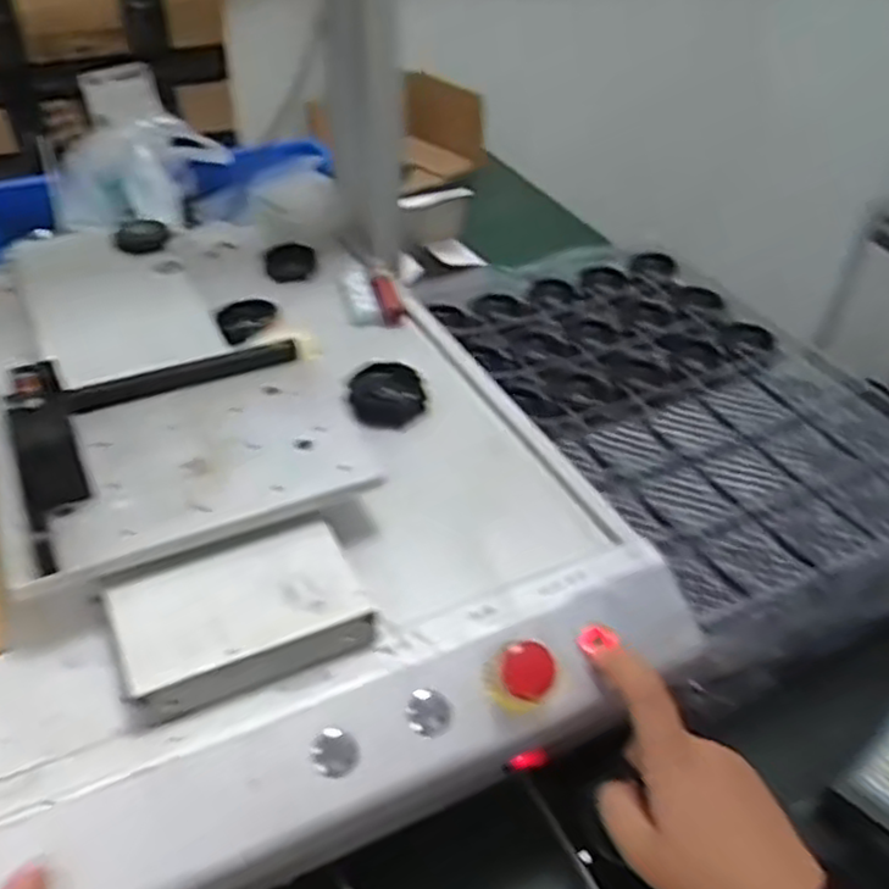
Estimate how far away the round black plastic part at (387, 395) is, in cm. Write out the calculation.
Opposite edges: (347, 398), (427, 398)
Real size ~ 5.5 cm
Size in the image = 427 - 347 = 80 px
Focal length ~ 840 px
Distance from the camera = focal length * real size / size in the image = 840 * 5.5 / 80 = 57.8 cm
